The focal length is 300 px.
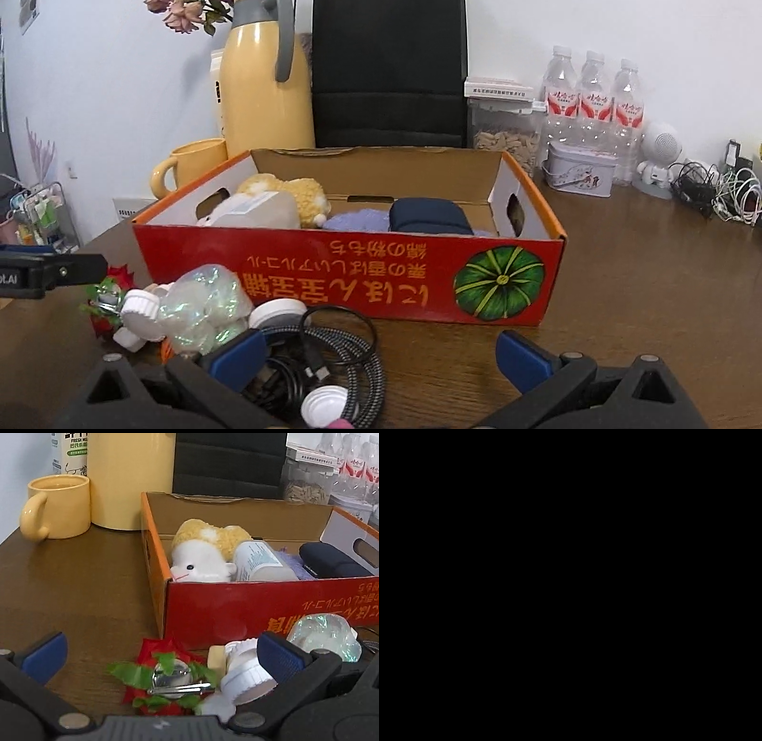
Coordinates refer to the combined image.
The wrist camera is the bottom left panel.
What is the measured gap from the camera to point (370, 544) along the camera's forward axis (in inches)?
15.09

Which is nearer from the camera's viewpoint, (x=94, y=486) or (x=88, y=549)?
(x=88, y=549)

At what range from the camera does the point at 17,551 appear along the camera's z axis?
14.00 inches

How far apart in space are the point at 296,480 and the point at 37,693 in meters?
0.597

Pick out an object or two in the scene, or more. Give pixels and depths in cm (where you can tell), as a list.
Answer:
- yellow thermos (132, 445): 37.5 cm
- red cardboard box (284, 608): 24.0 cm
- crinkly clear wrapper (324, 633)
- white jar (244, 672): 18.0 cm
- metal clip (173, 677): 18.2 cm
- plush toy (204, 553): 29.7 cm

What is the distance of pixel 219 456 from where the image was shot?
52.9 centimetres

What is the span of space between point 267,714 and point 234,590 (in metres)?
0.152

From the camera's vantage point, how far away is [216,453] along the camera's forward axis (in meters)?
0.526

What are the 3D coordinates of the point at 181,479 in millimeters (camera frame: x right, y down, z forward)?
(-13, -204, 548)

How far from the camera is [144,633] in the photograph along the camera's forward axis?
26.4 centimetres

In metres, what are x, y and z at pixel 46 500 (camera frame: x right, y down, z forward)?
(-0.192, -0.115, 0.358)

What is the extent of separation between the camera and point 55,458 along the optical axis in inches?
18.34

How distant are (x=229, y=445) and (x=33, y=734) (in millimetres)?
566

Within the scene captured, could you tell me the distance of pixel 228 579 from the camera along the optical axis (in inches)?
10.83

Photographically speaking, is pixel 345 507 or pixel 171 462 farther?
pixel 345 507

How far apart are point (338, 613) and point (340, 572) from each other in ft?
0.254

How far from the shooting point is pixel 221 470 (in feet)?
1.781
